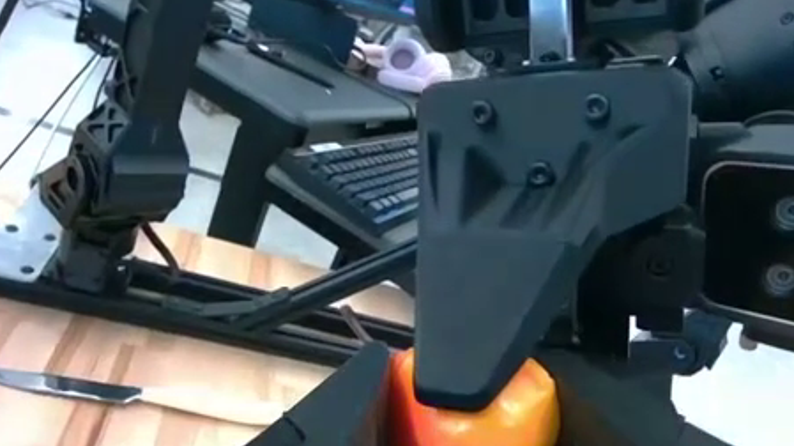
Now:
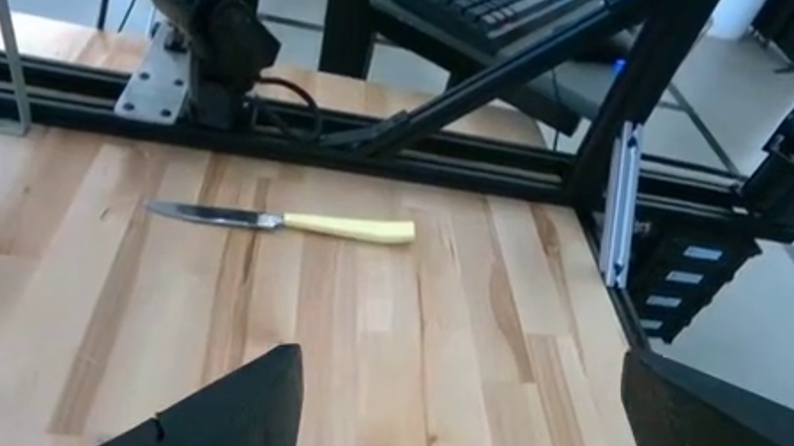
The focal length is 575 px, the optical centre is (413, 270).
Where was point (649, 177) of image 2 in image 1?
hidden
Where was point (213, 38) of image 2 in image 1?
[94, 203]
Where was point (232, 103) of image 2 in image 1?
[106, 265]
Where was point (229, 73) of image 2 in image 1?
[106, 235]
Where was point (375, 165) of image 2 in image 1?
[251, 338]
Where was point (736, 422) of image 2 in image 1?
on the gripper
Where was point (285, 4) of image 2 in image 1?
[189, 154]
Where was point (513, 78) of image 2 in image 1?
[393, 268]
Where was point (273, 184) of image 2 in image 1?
[136, 354]
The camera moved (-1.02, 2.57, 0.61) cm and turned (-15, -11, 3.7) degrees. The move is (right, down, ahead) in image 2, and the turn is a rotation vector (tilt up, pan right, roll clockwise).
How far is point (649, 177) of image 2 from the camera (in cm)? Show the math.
Same point in image 1: hidden, so can't triangulate
Depth ≈ 63.5 cm
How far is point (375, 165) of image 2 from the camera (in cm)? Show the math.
Same point in image 1: (251, 338)
Lens distortion: small
Corrected for the turn = (251, 338) rotated by (15, 11, -3.7) degrees = (365, 193)
Disparity in y = 193 − 165 = 28 px
Pixels from centre = 193 − 270 = -77 px
Depth = (focal length × move down − pixels from centre × move ahead) ÷ disparity = (575 × 2.57 − (-77) × 0.61) ÷ 28 = (1477.75 − (-46.97)) ÷ 28 = 1524.72 ÷ 28 = 54.5 cm
